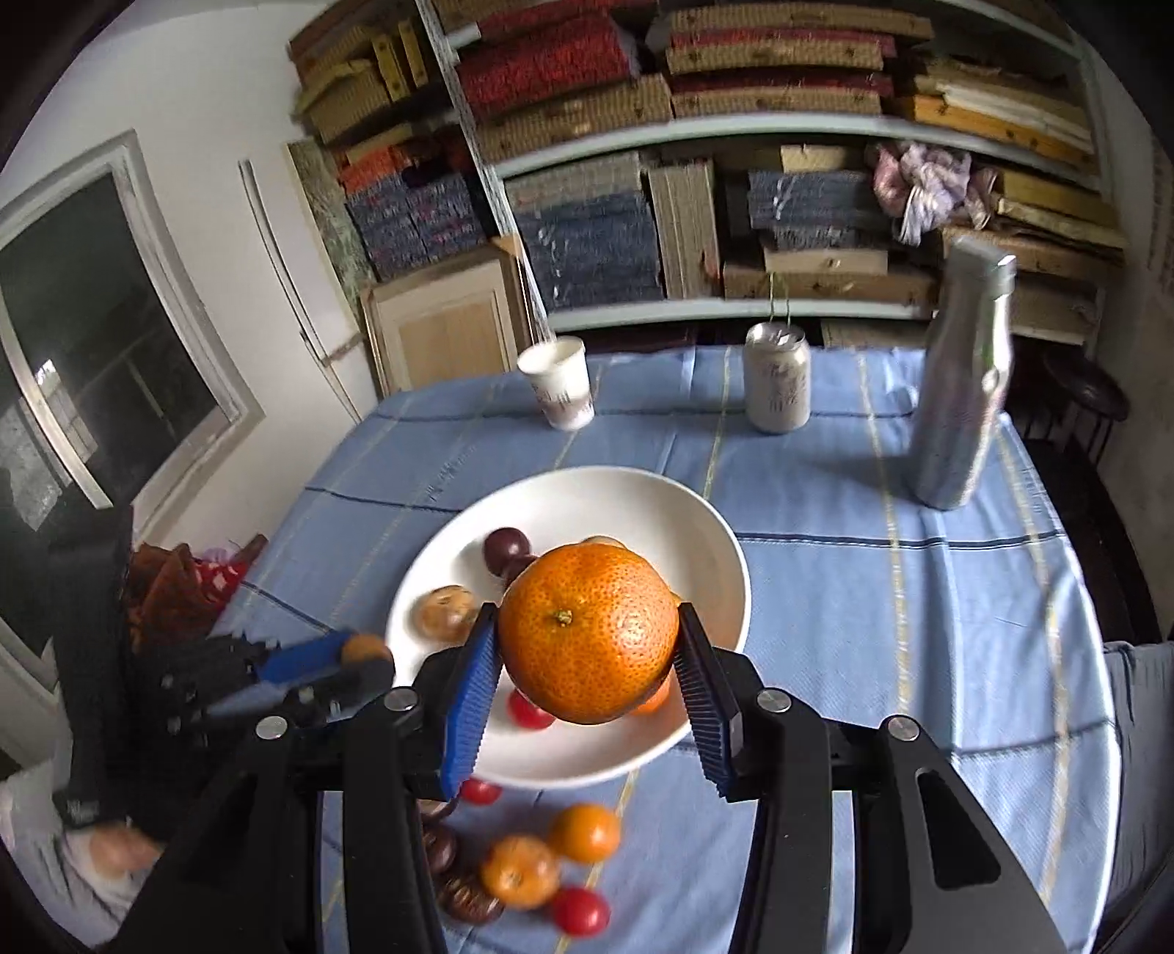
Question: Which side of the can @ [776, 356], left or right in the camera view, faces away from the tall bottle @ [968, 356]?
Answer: Left.

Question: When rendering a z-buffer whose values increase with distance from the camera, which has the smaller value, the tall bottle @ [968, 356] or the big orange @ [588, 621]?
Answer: The big orange.

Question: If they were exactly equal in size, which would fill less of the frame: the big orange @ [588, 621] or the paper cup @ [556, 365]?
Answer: The paper cup.

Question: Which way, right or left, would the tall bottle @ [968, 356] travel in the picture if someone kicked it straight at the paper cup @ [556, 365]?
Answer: Left.

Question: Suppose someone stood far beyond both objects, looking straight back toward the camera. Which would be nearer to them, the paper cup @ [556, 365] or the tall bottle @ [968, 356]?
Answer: The paper cup.

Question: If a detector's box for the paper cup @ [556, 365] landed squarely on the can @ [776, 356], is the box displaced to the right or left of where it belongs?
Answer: Right.

